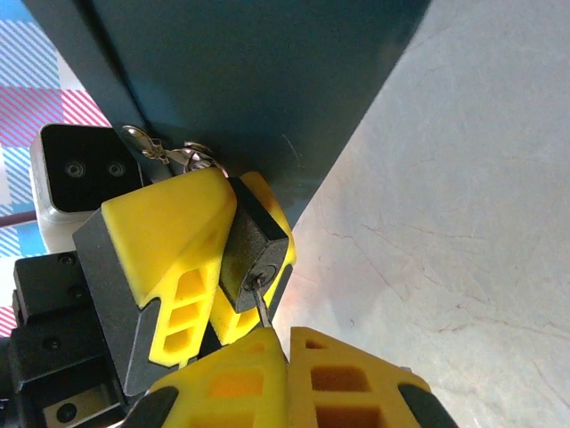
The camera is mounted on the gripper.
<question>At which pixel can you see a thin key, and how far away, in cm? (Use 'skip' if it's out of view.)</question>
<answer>[264, 308], 10.8 cm</answer>
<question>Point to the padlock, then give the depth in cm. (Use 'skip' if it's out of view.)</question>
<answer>[256, 251], 9.6 cm</answer>
